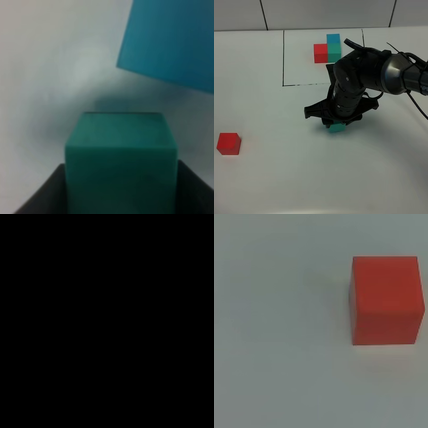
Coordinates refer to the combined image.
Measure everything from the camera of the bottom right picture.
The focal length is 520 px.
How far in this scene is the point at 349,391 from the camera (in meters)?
0.344

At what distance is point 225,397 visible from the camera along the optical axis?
1.129ft

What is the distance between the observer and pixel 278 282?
1.265 feet

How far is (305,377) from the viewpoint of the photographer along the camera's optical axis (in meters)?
0.349

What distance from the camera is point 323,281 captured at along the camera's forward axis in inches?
15.14

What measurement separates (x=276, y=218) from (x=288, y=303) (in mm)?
79

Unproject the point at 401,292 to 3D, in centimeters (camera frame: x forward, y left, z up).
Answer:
(32.3, -5.0, 1.7)

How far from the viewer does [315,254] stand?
0.397 metres

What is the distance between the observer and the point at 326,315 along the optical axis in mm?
371

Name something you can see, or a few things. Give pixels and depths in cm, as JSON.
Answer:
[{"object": "red cube", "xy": [386, 300], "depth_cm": 32.2}]

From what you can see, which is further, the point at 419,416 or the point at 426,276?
the point at 426,276

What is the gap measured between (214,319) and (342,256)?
0.104 m

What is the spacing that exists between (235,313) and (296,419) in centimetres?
8.9

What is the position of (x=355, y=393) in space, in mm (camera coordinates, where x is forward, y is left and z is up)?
(343, -23, -47)

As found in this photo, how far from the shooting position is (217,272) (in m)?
0.390

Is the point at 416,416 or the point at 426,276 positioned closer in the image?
the point at 416,416

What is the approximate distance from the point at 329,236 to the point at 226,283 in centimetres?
8.7

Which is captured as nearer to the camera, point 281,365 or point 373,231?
point 281,365
